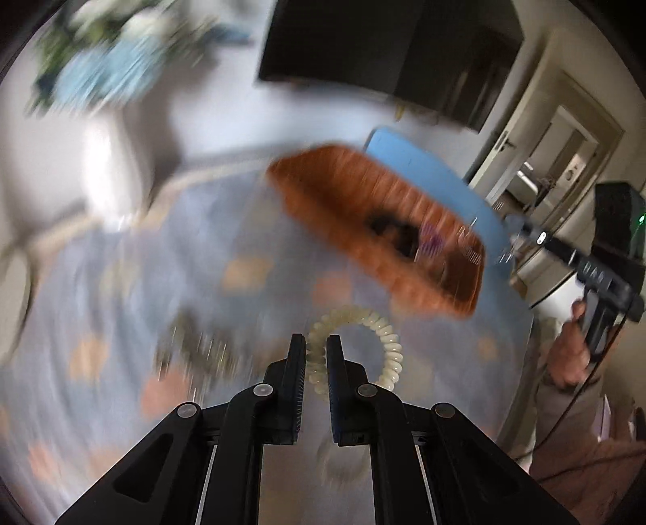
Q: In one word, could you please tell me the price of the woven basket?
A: Unknown
Q: Can you measure the desk at x=121, y=283 to pixel x=471, y=260?
A: Approx. 440 mm.
Q: which one is more distant pixel x=428, y=360 or the desk at x=121, y=283
A: Pixel x=428, y=360.
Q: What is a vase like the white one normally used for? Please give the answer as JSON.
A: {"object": "vase", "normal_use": "holding and displaying flowers"}
Q: Guess how far pixel x=313, y=68 is from the lens.
A: Approx. 238 mm.
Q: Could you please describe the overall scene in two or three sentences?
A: A table with a bluish-grey patterned cover holds a white vase of blue and white flowers, an orange-brown woven basket with a few small items, and a pale coiled ring near the dark gripper jaws. A flat dark screen is on the wall behind it, and a doorway is visible at the upper right. On the right, a person's hand holds a black device, and parts of the picture are blurred.
Q: I'd like the distance from the camera to pixel x=420, y=208.
A: Approx. 359 mm.
